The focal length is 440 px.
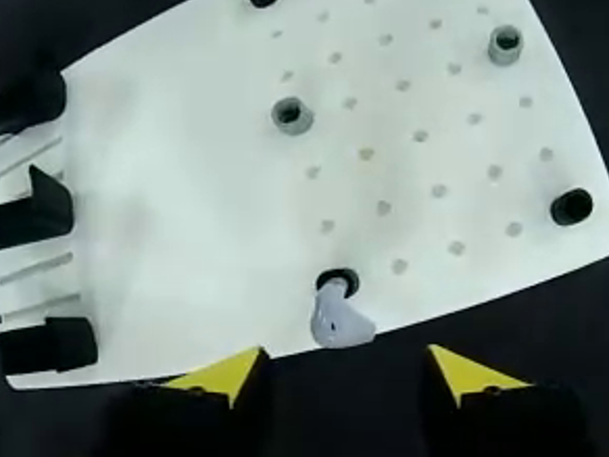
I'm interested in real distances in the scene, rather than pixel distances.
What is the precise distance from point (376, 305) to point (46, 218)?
140 millimetres

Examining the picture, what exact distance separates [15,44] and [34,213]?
0.156 metres

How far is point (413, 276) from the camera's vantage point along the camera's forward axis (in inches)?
5.55

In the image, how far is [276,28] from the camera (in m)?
0.164

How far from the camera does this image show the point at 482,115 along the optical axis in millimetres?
137

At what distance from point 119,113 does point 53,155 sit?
4.8 centimetres

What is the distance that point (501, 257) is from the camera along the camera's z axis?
0.436 ft

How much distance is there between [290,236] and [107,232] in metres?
0.086

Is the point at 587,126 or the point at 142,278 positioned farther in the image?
the point at 142,278

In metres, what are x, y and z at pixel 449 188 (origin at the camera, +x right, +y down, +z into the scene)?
(0.047, -0.013, 0.139)

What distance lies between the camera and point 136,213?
0.576 feet

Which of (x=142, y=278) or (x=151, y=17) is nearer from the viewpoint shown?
(x=142, y=278)

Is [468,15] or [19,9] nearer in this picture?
[468,15]

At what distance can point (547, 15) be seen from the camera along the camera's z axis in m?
0.136

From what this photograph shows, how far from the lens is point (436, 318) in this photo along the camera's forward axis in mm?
141

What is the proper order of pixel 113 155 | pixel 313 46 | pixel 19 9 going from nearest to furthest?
pixel 313 46 → pixel 113 155 → pixel 19 9

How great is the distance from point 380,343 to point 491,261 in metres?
0.046

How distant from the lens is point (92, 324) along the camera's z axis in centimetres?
17.9

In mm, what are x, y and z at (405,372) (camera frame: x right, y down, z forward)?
(34, 50, 144)

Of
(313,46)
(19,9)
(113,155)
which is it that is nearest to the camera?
(313,46)

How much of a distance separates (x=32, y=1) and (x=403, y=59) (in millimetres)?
261

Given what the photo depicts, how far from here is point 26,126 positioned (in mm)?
186

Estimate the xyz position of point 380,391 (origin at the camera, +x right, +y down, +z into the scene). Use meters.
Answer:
(0.025, 0.057, 0.146)
